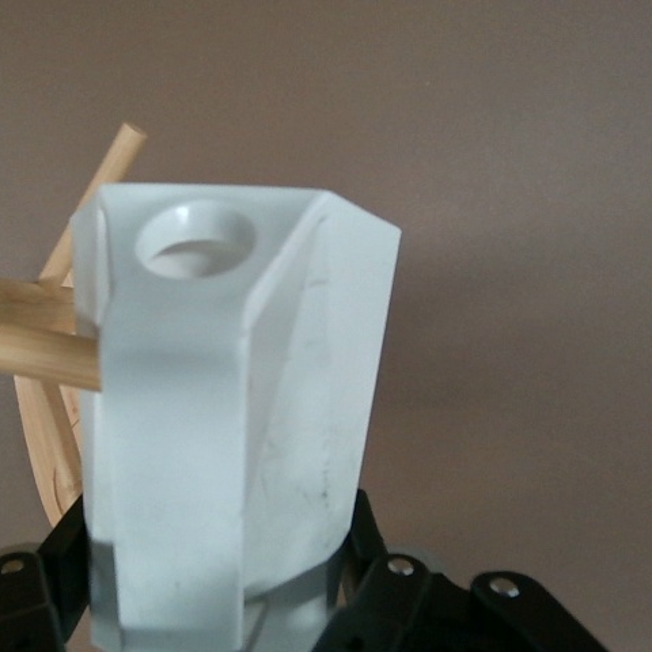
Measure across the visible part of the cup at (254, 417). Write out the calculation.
Actual size: about 6.5 cm
Edge pixels: (84, 417), (368, 417)
Size in pixels = 368 - 84 = 284 px
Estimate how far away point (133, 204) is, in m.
0.11
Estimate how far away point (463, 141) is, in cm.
37.9
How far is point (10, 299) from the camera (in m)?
0.15
